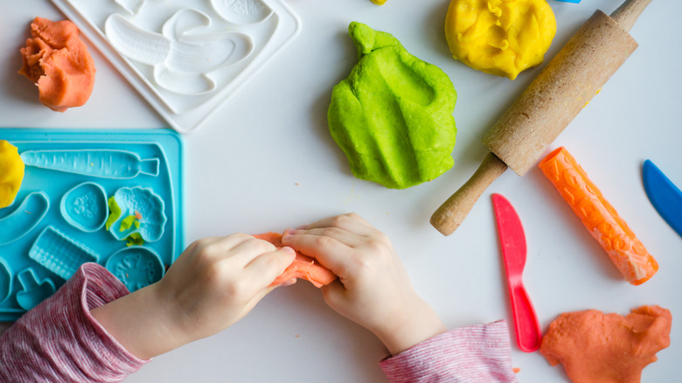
the orange textured rolling pin at (x=599, y=217) aperture needed (inches): 0.9
depth of the green play dough at (x=393, y=113) (inches): 19.4
required jaw opening for the blue plastic knife at (x=663, y=195) (inches): 0.8
the pink plastic knife at (x=515, y=275) longest dimension (inches): 4.7
